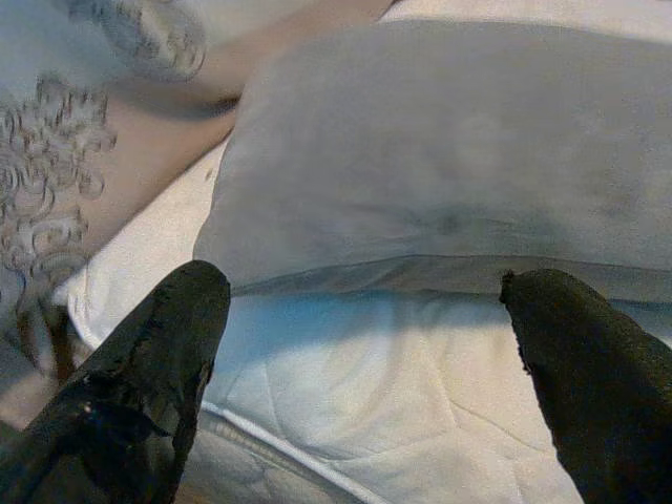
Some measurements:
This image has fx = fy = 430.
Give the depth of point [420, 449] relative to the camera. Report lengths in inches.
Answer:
Around 9.7 inches.
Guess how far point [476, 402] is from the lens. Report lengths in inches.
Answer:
The depth is 10.1 inches.
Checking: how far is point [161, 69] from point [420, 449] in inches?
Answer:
Just about 14.5 inches.
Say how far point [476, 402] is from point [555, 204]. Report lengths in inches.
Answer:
My estimate is 5.0 inches.
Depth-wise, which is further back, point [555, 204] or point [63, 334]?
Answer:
Point [63, 334], by depth.
